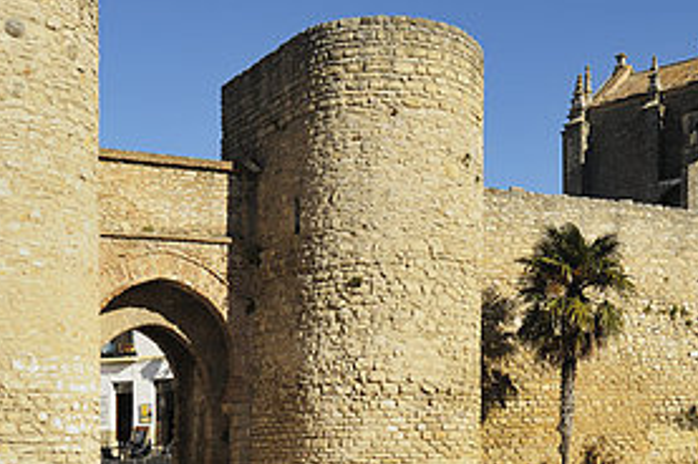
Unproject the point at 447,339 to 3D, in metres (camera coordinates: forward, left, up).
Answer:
(23.30, -1.82, -1.98)

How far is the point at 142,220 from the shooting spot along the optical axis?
24026 mm

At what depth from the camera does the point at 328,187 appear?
2336cm

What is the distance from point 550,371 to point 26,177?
1242 centimetres

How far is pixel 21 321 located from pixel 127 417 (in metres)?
33.0

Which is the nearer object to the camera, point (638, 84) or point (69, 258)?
point (69, 258)

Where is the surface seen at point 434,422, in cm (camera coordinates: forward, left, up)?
(2283, -156, -345)

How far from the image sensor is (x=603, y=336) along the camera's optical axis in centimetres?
2591

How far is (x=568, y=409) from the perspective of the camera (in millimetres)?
25198

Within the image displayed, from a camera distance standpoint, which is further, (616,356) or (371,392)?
(616,356)

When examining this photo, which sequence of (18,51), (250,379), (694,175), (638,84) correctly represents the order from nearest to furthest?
(18,51) < (250,379) < (694,175) < (638,84)

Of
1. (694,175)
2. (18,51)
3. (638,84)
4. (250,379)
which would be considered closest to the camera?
(18,51)

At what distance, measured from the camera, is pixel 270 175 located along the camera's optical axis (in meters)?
24.9

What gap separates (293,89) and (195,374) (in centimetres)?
654

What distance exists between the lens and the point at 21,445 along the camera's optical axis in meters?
19.5

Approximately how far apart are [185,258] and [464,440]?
6.30m

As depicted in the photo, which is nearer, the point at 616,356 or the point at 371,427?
the point at 371,427

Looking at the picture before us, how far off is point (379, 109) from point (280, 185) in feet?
8.58

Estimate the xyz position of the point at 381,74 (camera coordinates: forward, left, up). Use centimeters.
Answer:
(2327, -61, 290)

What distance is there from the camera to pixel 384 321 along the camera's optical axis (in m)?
22.8

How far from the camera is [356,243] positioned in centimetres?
2300

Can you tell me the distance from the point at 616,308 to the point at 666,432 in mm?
4123

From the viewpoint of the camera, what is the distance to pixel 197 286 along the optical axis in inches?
962
